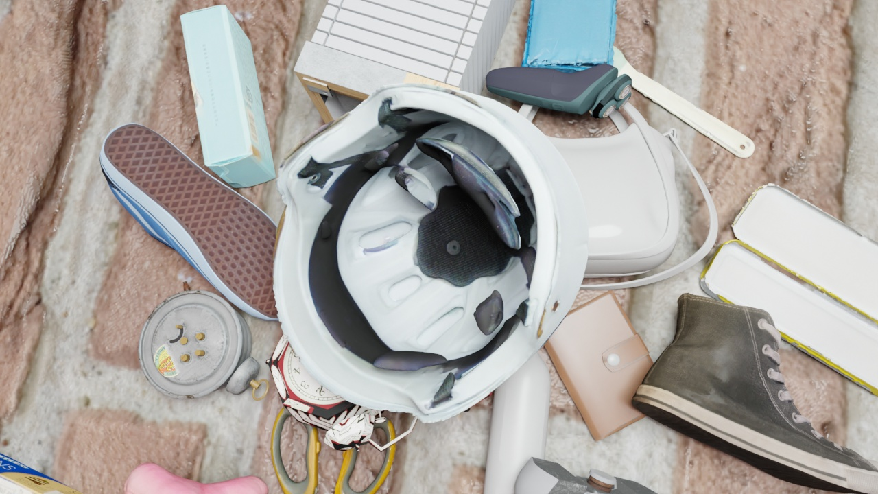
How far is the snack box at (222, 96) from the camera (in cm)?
65.8
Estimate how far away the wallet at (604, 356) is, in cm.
60.9
